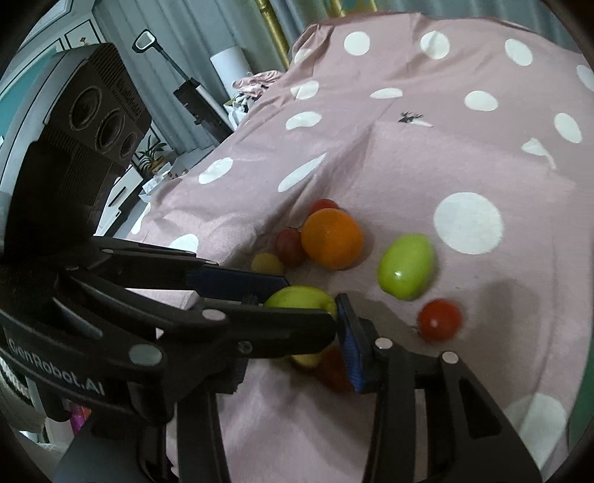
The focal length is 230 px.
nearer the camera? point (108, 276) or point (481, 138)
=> point (108, 276)
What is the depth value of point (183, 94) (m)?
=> 0.963
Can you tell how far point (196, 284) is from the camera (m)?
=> 0.114
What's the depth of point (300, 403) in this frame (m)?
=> 0.096
